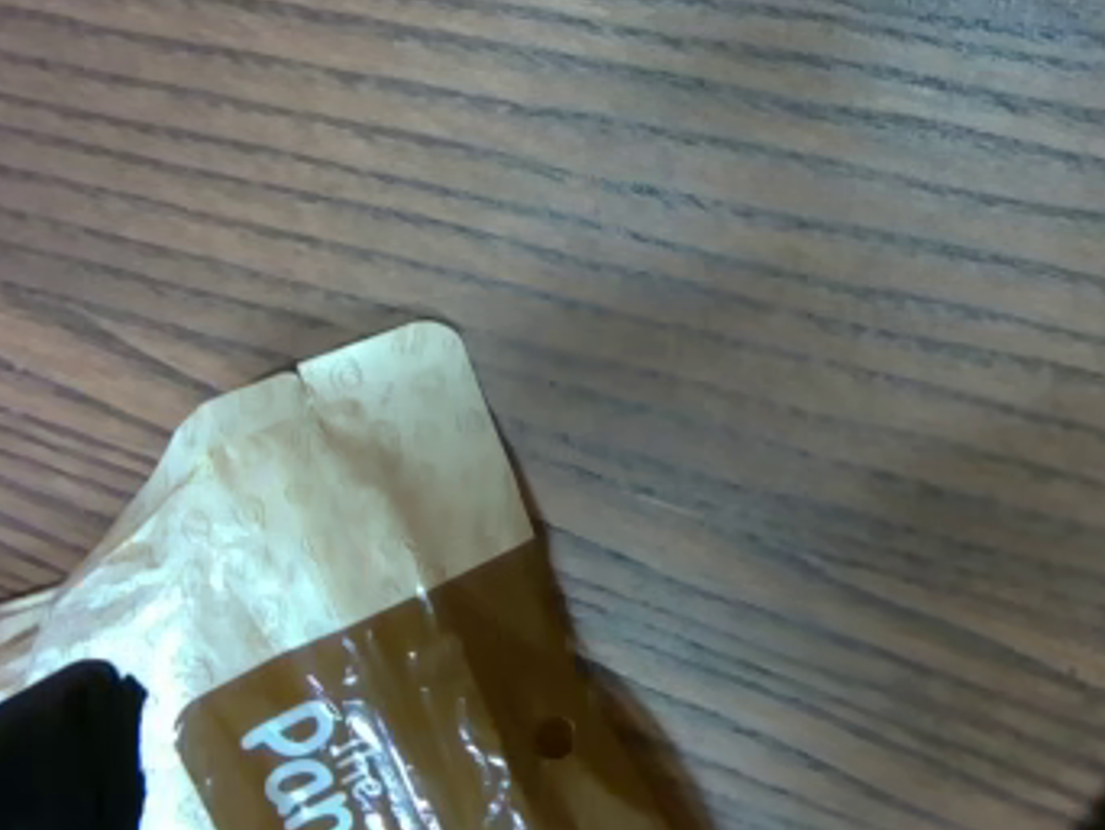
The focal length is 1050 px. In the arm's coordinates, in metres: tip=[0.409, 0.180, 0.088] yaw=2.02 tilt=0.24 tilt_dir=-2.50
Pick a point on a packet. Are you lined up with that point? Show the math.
Packet: at (392, 779)
Where the gripper would land: (722, 434)
Offset right in the picture ≈ -0.053 m
Offset up in the picture ≈ -0.052 m
Picture right, in the arm's axes = (cos(yaw), sin(yaw)) = (cos(2.02), sin(2.02)) = (-0.434, 0.901)
Picture up, in the arm's axes = (-sin(yaw), cos(yaw)) = (-0.901, -0.434)
Move = offset right × picture right + offset up × picture up = -0.053 × (-0.434, 0.901) + (-0.052) × (-0.901, -0.434) = (0.070, -0.025) m
Goal = tip + move = (0.409, 0.180) + (0.070, -0.025) = (0.479, 0.155) m
Length of the move = √(0.070² + (-0.025)²) = 0.074 m
Lined up (within 0.02 m)? 0.074 ≥ 0.02, so no
